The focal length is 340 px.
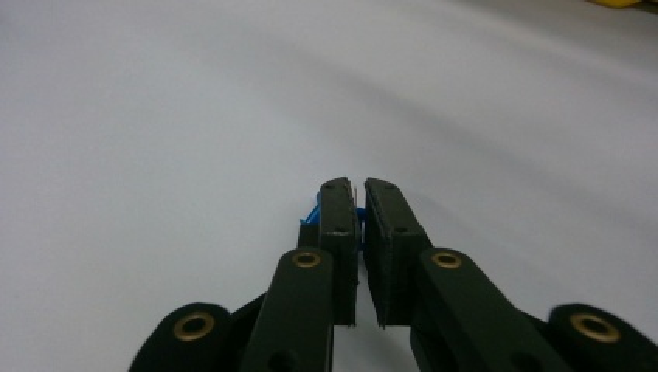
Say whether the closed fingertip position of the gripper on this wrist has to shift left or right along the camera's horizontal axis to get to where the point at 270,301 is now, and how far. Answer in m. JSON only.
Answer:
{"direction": "left", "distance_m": 0.019}

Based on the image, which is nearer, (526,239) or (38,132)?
(526,239)

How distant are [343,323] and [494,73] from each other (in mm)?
129

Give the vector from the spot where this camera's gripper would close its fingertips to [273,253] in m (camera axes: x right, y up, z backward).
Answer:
(-0.027, -0.016, -0.002)

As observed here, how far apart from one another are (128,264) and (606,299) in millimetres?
154

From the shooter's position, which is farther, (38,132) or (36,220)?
(38,132)

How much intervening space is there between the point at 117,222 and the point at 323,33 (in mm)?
129

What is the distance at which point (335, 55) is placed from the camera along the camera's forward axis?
0.538ft

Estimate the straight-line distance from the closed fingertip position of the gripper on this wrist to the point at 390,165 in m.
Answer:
0.027

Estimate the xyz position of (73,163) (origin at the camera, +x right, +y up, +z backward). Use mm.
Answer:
(-105, 9, -138)

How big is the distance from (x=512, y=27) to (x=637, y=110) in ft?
0.220

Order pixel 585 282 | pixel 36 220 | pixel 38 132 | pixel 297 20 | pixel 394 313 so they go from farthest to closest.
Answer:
pixel 297 20 → pixel 38 132 → pixel 36 220 → pixel 585 282 → pixel 394 313

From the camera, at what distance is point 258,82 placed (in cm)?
15.7

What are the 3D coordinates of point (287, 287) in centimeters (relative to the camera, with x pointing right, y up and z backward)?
(-0.7, -1.9, -6.1)

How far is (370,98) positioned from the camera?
14.8 centimetres

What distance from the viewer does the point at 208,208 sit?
0.124 meters

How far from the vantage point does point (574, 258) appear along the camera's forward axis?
0.356ft

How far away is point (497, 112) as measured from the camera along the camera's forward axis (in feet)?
0.462

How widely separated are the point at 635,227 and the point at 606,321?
8.3 cm

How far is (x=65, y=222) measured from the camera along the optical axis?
0.407ft

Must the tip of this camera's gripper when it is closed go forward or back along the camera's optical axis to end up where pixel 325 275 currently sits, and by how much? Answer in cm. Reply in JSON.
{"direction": "back", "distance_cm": 4.7}

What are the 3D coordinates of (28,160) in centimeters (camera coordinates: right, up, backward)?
(-12.5, 1.1, -14.0)

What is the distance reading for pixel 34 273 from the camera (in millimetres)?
115

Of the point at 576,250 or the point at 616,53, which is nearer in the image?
the point at 576,250

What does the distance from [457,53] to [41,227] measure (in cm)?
18.9

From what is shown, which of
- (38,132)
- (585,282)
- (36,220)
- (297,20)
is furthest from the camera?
(297,20)

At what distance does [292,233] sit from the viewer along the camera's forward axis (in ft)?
0.386
